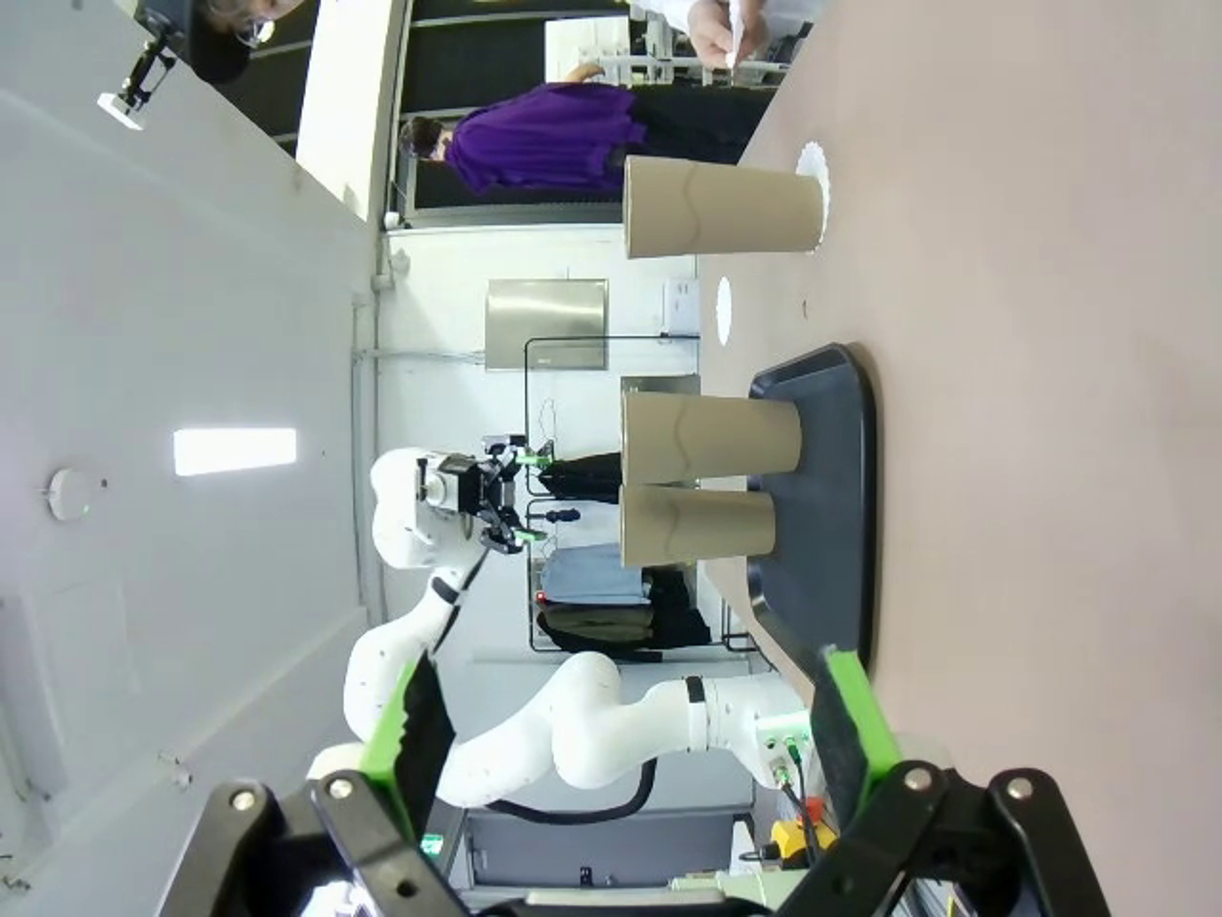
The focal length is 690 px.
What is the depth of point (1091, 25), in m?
0.175
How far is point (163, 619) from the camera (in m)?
2.073
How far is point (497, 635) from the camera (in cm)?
428.2
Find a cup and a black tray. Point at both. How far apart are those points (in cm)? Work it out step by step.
Cup: pixel (684, 209), depth ~ 49.9 cm
Black tray: pixel (812, 587), depth ~ 56.0 cm
Gap in the image plane ~ 31.6 cm
Depth gap = 56.0 - 49.9 = 6.1 cm
Straight-line distance = sqrt(gap in the image plane**2 + depth gap**2) = sqrt(31.6**2 + 6.1**2) = 32.2 cm
